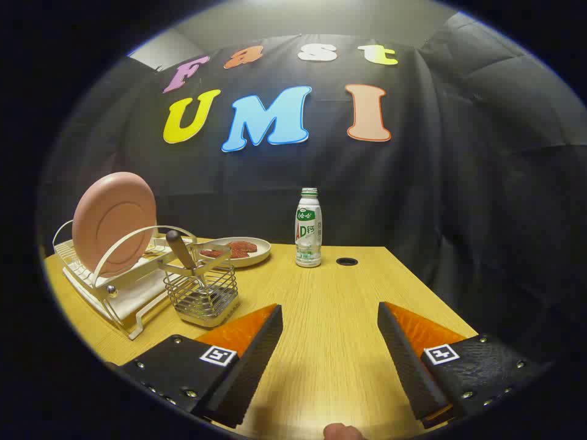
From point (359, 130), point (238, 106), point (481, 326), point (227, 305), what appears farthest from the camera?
point (238, 106)

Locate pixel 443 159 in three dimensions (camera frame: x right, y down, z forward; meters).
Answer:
(0.554, -0.281, 0.573)

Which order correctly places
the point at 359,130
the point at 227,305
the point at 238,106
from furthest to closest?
1. the point at 238,106
2. the point at 359,130
3. the point at 227,305

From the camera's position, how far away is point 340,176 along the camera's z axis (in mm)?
643

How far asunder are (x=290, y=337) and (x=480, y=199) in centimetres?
67.6

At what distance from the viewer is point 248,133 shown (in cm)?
68.8

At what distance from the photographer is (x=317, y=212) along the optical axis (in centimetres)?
45.0

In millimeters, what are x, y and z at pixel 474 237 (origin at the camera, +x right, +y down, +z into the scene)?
(565, 58, 439)

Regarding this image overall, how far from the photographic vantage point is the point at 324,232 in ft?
2.196

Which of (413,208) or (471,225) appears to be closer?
(471,225)

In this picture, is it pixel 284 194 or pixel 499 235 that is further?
pixel 284 194

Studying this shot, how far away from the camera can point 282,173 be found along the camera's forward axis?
2.206 feet

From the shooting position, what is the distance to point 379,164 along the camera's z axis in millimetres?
622

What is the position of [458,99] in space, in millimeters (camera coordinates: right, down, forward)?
(597, -570, 434)

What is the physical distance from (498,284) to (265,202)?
32.02 inches

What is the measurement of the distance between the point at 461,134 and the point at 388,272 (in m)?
0.635

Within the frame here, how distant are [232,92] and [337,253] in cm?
88.1

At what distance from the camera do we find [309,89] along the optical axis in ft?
2.050

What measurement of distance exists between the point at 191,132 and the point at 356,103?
2.302 feet

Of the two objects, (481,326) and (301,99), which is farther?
(301,99)

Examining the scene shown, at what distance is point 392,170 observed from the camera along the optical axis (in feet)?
2.029

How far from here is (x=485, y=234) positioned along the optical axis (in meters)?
0.398

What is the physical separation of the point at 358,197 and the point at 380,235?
17.3 cm
